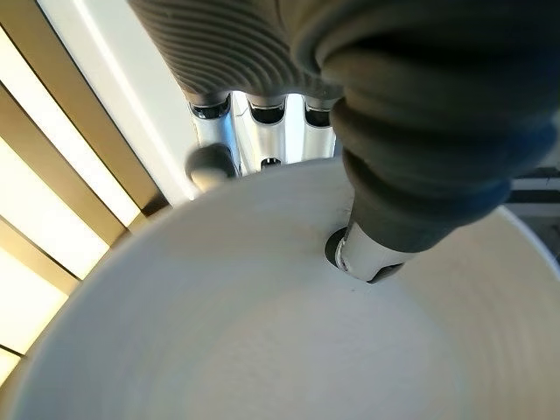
Question: Of pixel [326, 188] and pixel [356, 58], is the latter farther from the camera? (yes/no)
Answer: No

Question: Distance of pixel [389, 263] from the lens?
Answer: About 12.0 centimetres from the camera.

Question: In this picture, how far from the camera is pixel [36, 380]?
Answer: That's 13.4 centimetres.

Question: Which is closer: pixel [76, 350], pixel [392, 167]?
Answer: The nearer one is pixel [392, 167].

Question: Pixel [518, 146] is how far from the camera?
Answer: 6.4 centimetres or so.

Question: Distance of pixel [389, 263] relative to pixel [392, 167]?
Answer: Roughly 5.6 centimetres in a straight line.

Question: If you stretched a string from pixel [356, 58] straight to pixel [76, 350], how long would it be?
Answer: 19.0 centimetres

